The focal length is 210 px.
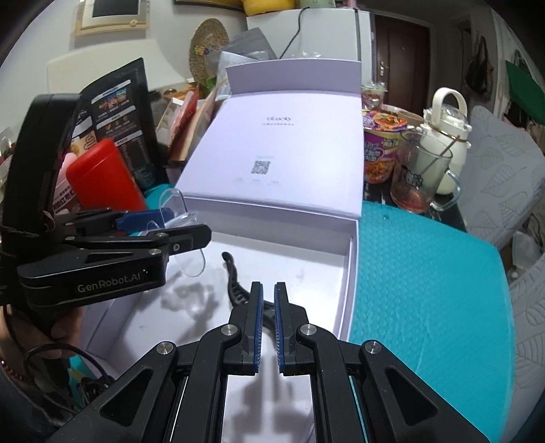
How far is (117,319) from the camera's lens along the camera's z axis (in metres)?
0.174

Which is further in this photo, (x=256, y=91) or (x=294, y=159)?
(x=256, y=91)

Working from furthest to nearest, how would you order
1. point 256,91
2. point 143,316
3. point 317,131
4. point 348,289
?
point 256,91
point 317,131
point 143,316
point 348,289

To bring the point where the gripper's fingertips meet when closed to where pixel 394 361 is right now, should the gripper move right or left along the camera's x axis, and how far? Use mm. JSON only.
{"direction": "right", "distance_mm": 43}

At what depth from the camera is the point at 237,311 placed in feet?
0.310

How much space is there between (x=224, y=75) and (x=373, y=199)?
398 mm

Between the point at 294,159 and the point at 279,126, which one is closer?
the point at 294,159

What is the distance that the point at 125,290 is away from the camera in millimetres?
80

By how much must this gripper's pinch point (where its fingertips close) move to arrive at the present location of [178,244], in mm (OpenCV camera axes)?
(-61, -29, 2)

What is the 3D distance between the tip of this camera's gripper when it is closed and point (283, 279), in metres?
0.083

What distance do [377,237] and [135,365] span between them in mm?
251

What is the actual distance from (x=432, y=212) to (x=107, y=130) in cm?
56.8

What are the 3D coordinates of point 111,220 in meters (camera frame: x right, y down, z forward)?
(-0.134, -0.010, 0.143)

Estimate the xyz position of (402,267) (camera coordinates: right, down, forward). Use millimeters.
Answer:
(148, 39, 195)

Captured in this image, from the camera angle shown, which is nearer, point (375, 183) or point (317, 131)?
point (317, 131)

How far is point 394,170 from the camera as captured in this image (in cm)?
26.9

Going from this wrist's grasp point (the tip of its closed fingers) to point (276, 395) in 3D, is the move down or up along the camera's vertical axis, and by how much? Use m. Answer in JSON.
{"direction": "down", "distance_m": 0.096}

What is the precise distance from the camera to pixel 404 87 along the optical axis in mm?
2198

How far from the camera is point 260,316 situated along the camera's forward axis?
90 mm

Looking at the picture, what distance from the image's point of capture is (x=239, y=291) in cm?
18.7

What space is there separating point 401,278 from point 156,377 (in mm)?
226

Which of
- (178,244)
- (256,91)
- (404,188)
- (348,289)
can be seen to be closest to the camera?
(178,244)

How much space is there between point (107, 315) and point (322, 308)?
222 millimetres

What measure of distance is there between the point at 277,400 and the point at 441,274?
0.216 m

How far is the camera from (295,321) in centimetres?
8.7

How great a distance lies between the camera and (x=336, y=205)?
0.620ft

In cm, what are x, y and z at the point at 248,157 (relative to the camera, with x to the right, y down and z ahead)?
(-2.3, -8.9, 23.7)
